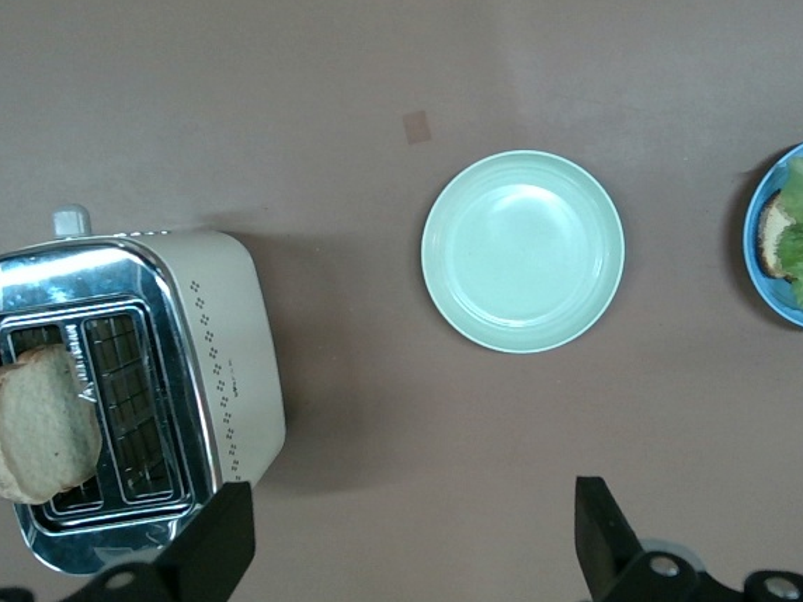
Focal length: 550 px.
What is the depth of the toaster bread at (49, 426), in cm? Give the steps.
Real size ~ 10.6 cm
Endpoints: (49, 345), (49, 500)
Size in pixels = 500 - 345 = 155 px
Depth = focal length * real size / size in pixels = 550 * 10.6 / 155 = 37.6 cm
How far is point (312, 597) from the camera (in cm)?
60.2
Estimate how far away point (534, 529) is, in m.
0.59
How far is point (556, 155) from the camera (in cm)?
52.3
